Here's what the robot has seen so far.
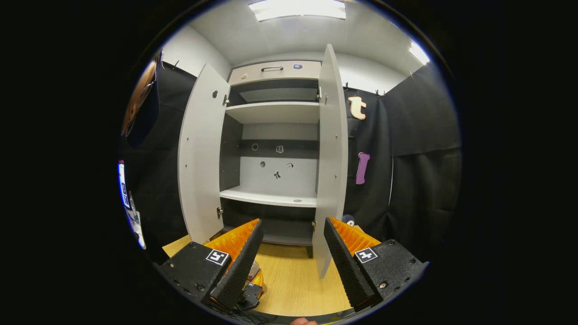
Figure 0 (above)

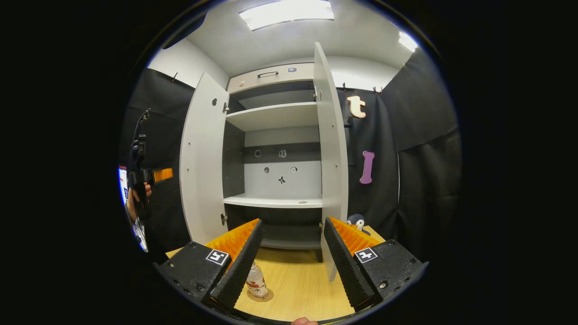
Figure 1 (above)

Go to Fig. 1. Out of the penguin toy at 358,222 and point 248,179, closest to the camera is the penguin toy at 358,222.
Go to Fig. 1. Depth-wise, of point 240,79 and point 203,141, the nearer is point 203,141.
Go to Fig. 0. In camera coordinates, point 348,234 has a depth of 10.5 cm.
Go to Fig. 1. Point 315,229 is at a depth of 70.1 cm.
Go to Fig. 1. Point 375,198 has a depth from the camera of 99.6 cm.
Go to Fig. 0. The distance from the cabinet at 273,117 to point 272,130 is 14.8 cm.
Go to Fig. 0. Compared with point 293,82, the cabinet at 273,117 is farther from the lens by 16.7 cm.
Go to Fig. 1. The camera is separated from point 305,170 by 83.6 cm.
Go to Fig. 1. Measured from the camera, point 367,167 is 100.5 cm away.
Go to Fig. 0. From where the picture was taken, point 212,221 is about 51.6 cm away.
